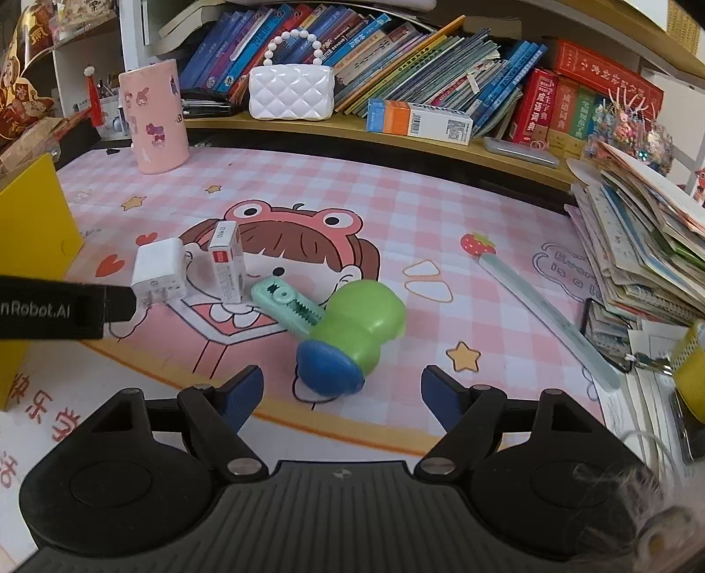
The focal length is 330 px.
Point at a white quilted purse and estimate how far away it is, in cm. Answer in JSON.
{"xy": [290, 92], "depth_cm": 40.8}
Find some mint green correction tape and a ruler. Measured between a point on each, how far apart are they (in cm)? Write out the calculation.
Mint green correction tape: pixel (286, 306), depth ~ 22.1 cm
Ruler: pixel (545, 317), depth ~ 23.8 cm
Difference across the image ~ 21.0 cm
Depth difference = 23.8 - 22.1 = 1.7 cm
Total distance = sqrt(difference across the image**2 + depth difference**2) = sqrt(21.0**2 + 1.7**2) = 21.1 cm
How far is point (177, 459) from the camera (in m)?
0.054
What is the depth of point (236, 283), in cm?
22.7
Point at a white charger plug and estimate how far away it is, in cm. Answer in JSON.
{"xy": [159, 269], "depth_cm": 22.7}
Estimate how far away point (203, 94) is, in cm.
47.4
